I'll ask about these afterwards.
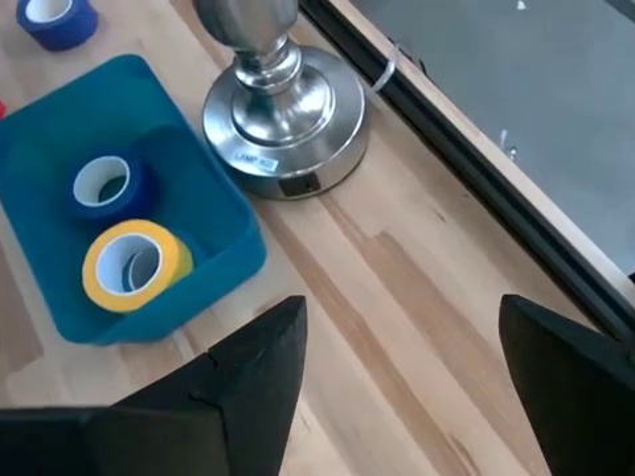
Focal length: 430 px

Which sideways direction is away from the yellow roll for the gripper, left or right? right
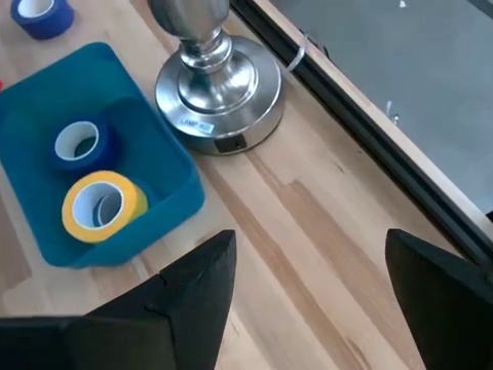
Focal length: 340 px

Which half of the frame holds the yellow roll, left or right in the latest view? left
